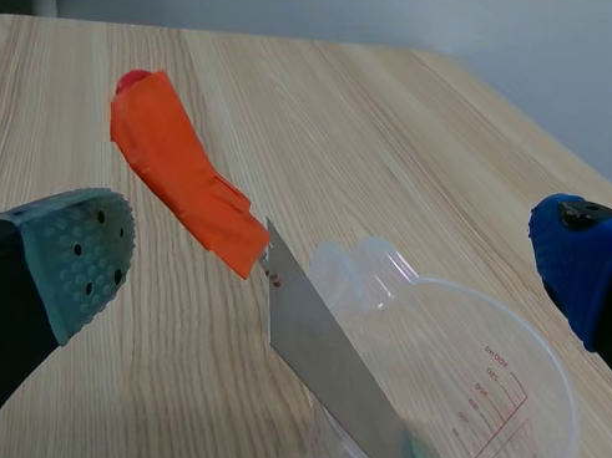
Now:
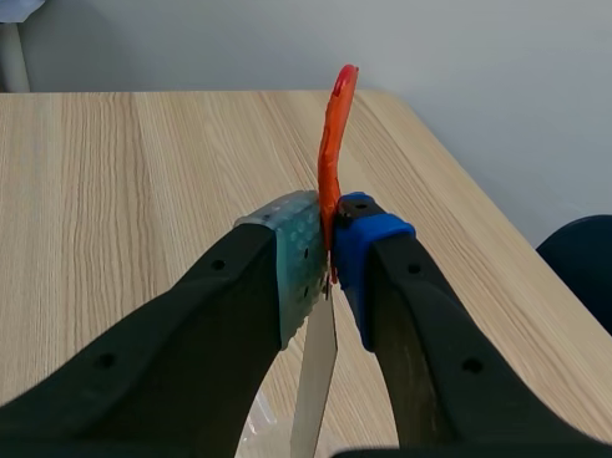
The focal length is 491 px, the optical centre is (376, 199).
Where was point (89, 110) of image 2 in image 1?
[135, 38]
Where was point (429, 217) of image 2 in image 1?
[509, 156]
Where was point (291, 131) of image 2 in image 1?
[349, 73]
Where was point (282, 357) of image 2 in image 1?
[375, 267]
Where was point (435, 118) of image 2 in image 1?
[492, 82]
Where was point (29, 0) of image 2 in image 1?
out of view
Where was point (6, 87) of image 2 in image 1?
hidden
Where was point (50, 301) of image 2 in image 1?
hidden
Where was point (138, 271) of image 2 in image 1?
hidden
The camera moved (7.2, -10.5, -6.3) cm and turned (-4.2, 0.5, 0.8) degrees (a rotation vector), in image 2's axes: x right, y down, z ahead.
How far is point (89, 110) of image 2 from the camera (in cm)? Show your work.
Match in image 1: (135, 38)
Lens distortion: small
Corrected for the turn = (135, 38) rotated by (4.2, -0.5, -0.8) degrees = (120, 0)
Parallax in y = 0 - 110 = -110 px
Pixels from centre = 0 - 199 = -199 px
Depth = (focal length * move down - pixels from centre * move ahead) / parallax = (491 * (-10.5) - (-199) * (-6.3)) / (-110) = (-5155.5 - 1253.7) / (-110) = -6409.2 / (-110) = 58.3 cm
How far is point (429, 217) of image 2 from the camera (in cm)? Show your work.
Match in image 1: (509, 156)
Lens distortion: small
Corrected for the turn = (509, 156) rotated by (4.2, -0.5, -0.8) degrees = (505, 118)
Parallax in y = 118 - 217 = -99 px
Pixels from centre = 118 - 199 = -81 px
Depth = (focal length * move down - pixels from centre * move ahead) / parallax = (491 * (-10.5) - (-81) * (-6.3)) / (-99) = (-5155.5 - 510.3) / (-99) = -5665.8 / (-99) = 57.2 cm
